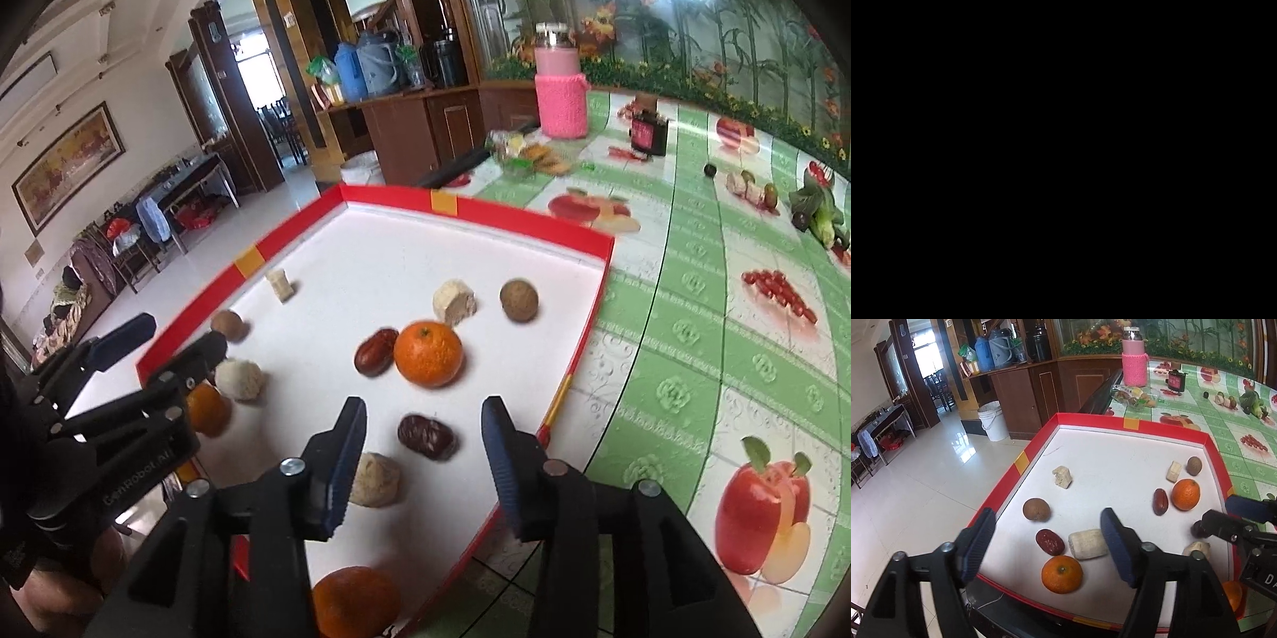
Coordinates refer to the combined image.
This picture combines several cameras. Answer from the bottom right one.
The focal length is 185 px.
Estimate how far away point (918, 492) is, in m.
1.466
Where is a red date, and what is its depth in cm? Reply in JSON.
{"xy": [1050, 542], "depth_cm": 14.3}
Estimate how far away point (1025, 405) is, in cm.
155.2
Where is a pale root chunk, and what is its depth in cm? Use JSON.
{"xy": [1087, 543], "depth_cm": 12.9}
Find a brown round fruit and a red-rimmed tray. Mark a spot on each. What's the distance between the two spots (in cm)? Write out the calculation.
Brown round fruit: at (1036, 509), depth ≈ 16.7 cm
Red-rimmed tray: at (1163, 432), depth ≈ 23.9 cm
Gap in the image plane ≈ 20.7 cm
Depth gap = 23.9 - 16.7 = 7.2 cm
Straight-line distance = sqrt(gap in the image plane^2 + depth gap^2) = sqrt(20.7^2 + 7.2^2) = 21.9 cm
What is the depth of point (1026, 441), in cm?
179.3
